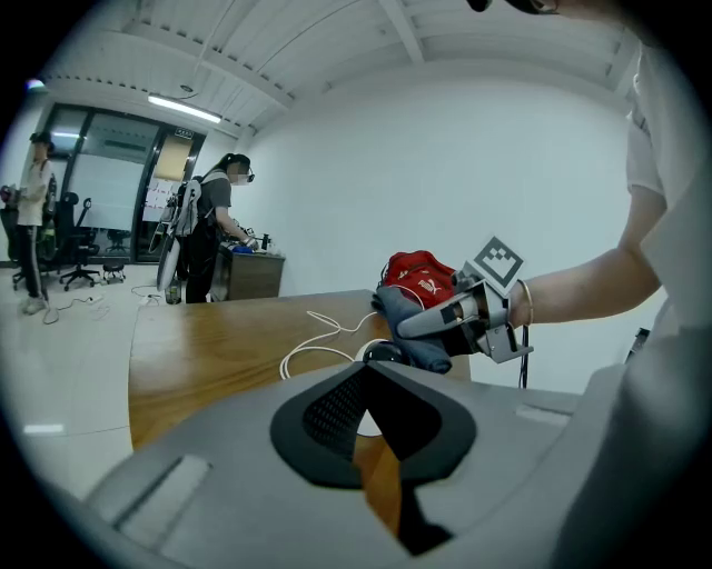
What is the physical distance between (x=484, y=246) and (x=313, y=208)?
136.5 cm

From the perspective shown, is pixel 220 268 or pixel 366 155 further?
pixel 220 268

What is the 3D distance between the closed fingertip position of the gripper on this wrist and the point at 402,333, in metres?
0.11

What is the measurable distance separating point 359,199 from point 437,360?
3.649 ft

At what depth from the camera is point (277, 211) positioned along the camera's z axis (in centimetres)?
157.8

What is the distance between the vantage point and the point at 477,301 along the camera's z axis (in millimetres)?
193

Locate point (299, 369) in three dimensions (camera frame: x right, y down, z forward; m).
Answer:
(-0.102, 0.146, 0.255)

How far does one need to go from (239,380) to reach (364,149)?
1.43 meters

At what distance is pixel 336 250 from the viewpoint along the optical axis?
1178mm

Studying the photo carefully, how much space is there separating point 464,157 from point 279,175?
1.80 m

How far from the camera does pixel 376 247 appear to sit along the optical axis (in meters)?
1.02

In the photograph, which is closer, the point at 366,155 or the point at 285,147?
the point at 366,155

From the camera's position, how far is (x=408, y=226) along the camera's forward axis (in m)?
0.91

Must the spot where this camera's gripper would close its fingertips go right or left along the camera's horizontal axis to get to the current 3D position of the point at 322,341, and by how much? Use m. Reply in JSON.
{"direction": "left", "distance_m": 0.093}

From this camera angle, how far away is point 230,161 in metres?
0.96

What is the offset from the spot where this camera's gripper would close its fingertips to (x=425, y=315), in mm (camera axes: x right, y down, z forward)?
(76, -12, 97)

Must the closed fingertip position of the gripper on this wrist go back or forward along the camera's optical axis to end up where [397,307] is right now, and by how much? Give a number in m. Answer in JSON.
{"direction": "forward", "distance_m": 0.121}

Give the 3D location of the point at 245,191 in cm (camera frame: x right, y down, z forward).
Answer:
(-176.5, -140.4, 209.6)

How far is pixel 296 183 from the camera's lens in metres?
1.43

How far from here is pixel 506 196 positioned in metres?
0.63

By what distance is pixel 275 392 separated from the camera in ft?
0.23

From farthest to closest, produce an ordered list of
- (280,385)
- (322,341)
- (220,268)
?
(220,268), (322,341), (280,385)

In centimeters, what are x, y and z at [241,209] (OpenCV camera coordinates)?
(-178.9, -111.3, 211.3)

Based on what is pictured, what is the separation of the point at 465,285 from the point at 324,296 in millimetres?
550

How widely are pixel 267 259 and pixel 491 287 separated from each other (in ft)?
5.05

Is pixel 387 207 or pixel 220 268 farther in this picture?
pixel 220 268

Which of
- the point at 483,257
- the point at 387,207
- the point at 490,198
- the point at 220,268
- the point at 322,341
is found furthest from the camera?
the point at 220,268
